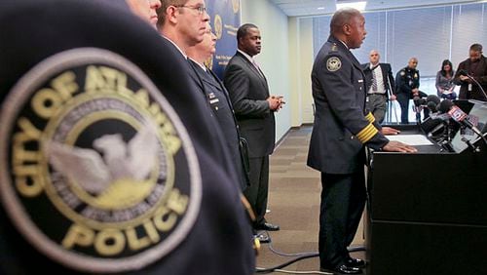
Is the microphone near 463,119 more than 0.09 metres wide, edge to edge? no
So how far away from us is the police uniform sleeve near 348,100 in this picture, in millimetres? Around 4009 millimetres.
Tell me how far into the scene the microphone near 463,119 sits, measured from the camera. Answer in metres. Maybe 3.435 metres.
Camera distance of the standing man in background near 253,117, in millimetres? Somewhere near 4934 millimetres.
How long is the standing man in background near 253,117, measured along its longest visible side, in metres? 1.643 metres or so.
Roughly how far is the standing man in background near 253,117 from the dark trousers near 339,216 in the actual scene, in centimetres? It comes to 114.2 centimetres.
